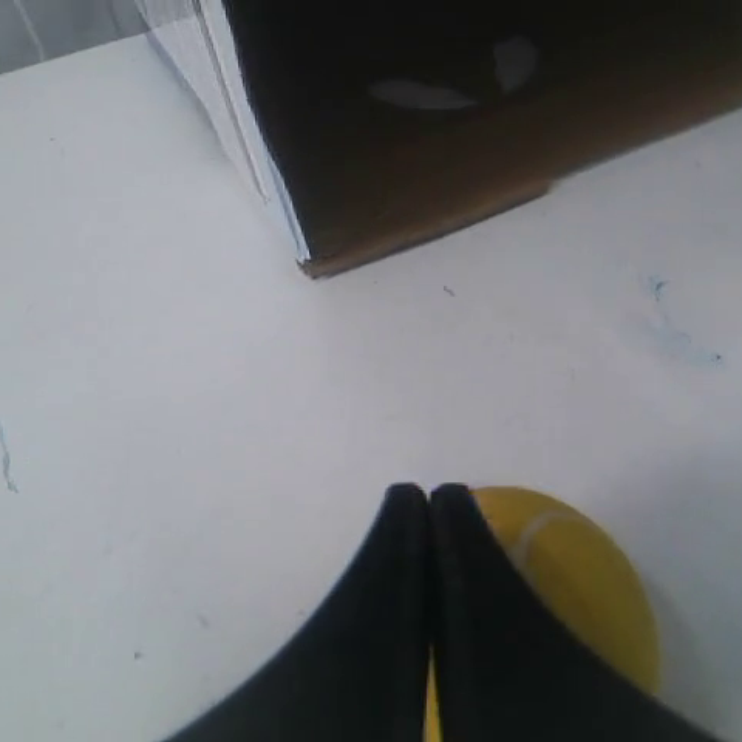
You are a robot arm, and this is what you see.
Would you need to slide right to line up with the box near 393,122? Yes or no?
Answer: No
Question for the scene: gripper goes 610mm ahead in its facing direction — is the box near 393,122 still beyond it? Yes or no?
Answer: No
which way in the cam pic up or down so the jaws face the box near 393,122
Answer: Camera frame says up.
